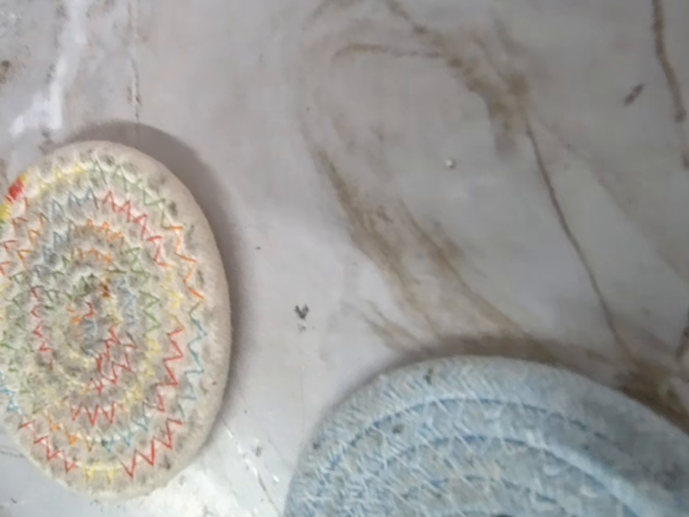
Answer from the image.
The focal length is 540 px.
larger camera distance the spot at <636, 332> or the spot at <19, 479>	spot at <19, 479>
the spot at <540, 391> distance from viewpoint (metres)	0.126
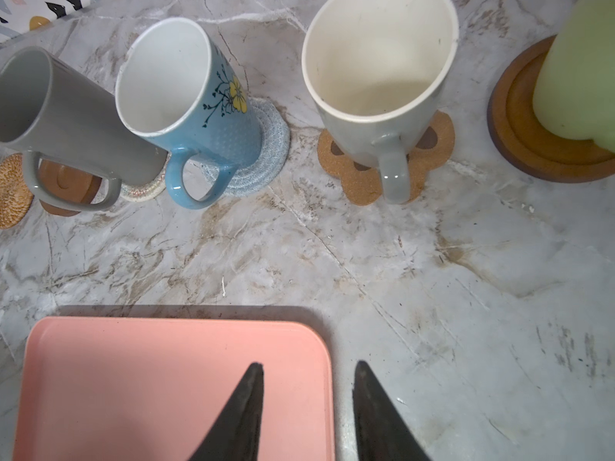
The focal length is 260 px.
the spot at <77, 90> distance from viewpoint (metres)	0.213
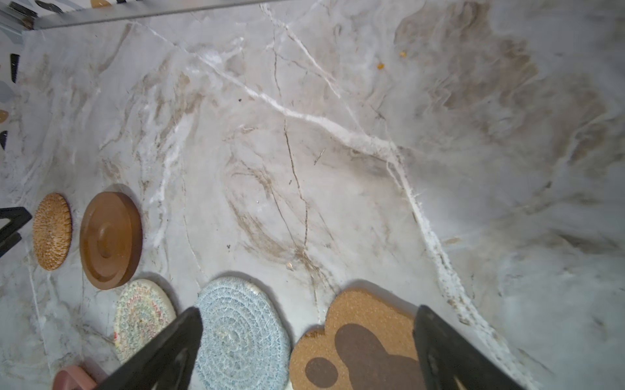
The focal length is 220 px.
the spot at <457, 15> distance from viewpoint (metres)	0.145
